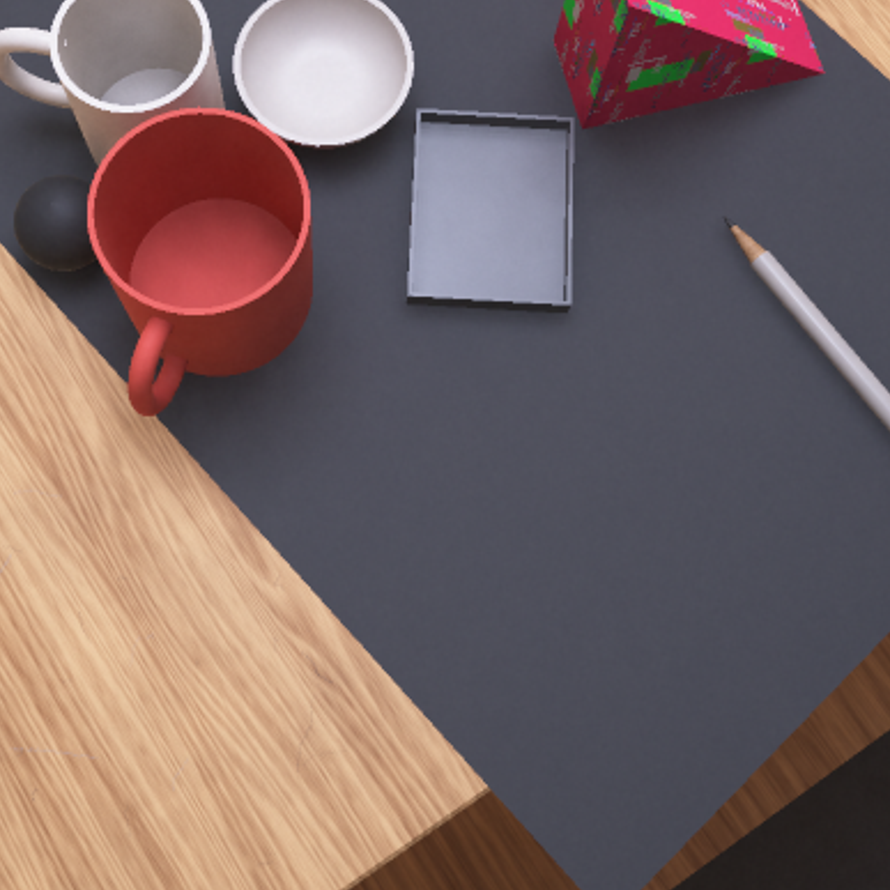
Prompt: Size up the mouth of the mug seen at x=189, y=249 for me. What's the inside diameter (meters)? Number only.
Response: 0.082

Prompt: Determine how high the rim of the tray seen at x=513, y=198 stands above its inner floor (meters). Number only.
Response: 0.010

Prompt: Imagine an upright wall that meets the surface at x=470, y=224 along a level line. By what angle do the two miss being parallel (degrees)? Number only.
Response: 90

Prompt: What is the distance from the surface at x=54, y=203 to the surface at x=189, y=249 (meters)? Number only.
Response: 0.065

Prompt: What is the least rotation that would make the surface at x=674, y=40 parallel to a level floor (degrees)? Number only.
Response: 90

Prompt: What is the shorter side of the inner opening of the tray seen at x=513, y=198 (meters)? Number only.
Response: 0.070

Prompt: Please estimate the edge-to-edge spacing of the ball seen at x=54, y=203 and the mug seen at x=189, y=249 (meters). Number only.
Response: 0.008

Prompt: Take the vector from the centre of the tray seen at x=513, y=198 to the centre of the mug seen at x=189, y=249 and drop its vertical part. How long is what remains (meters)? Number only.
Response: 0.129

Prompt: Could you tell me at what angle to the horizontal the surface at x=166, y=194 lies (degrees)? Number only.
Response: 89

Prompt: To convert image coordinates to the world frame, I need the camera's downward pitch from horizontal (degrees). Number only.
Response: 77

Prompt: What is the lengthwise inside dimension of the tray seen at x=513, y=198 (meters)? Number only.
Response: 0.089

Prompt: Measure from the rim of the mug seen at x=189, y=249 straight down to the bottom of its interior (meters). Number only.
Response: 0.084

